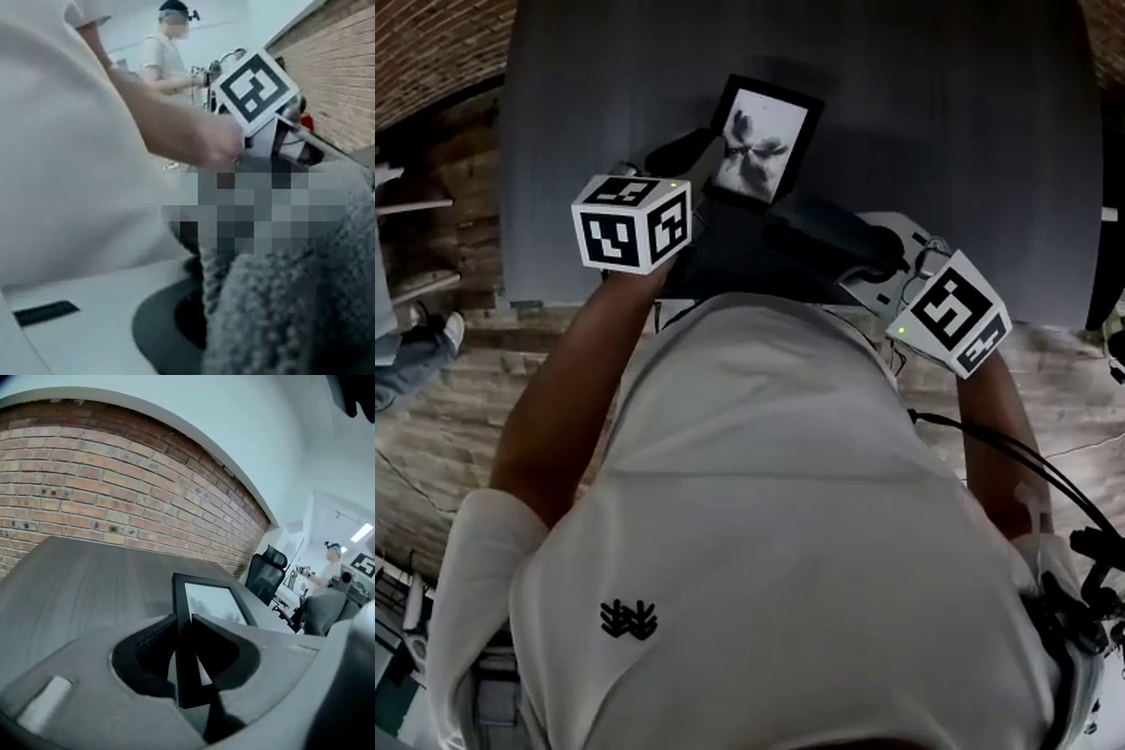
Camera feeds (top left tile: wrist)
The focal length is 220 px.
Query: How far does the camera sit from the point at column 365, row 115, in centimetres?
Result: 94 centimetres
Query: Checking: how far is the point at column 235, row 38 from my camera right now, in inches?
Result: 134 inches
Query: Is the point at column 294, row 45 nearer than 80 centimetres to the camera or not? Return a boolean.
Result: false
